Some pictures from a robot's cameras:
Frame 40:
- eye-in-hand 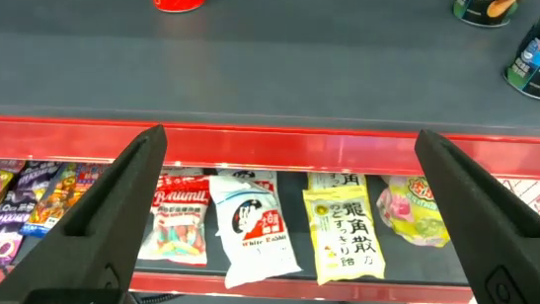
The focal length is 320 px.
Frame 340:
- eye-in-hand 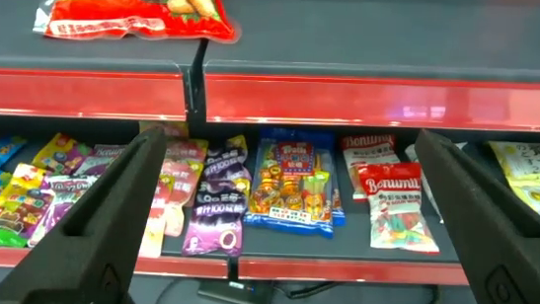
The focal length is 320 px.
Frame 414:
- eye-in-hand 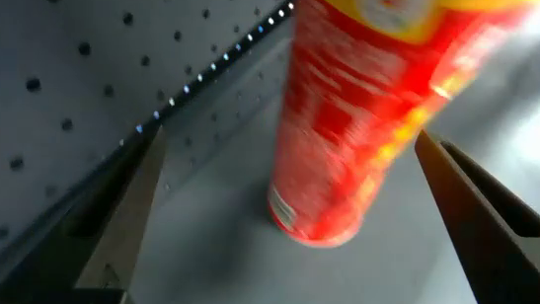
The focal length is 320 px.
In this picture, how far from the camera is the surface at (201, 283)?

about 0.198 m

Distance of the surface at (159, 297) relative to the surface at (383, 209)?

about 0.158 m

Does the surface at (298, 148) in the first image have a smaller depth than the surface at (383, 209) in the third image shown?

nope

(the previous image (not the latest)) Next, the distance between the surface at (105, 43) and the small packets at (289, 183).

about 0.370 m

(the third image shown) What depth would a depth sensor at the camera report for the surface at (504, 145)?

about 0.269 m

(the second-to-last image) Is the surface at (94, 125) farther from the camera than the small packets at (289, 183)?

yep

